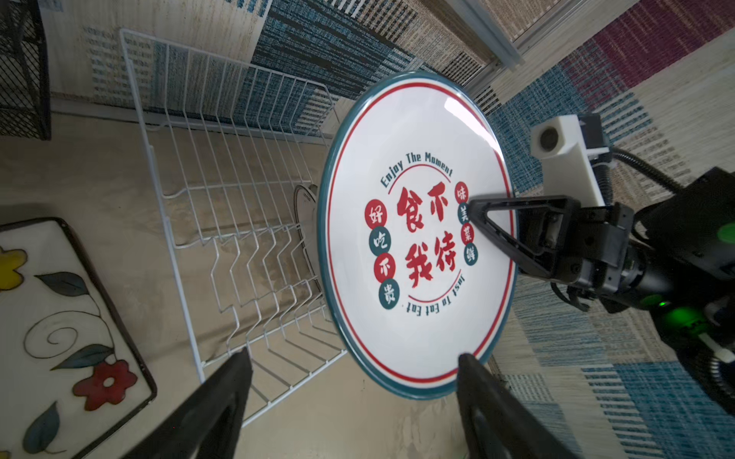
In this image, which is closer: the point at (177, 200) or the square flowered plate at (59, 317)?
The square flowered plate at (59, 317).
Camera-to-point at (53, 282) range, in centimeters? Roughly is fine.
About 25 centimeters.
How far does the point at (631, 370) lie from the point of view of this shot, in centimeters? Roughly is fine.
About 55 centimeters.
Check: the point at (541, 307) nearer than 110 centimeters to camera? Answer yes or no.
Yes.
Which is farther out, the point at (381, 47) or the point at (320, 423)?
The point at (381, 47).
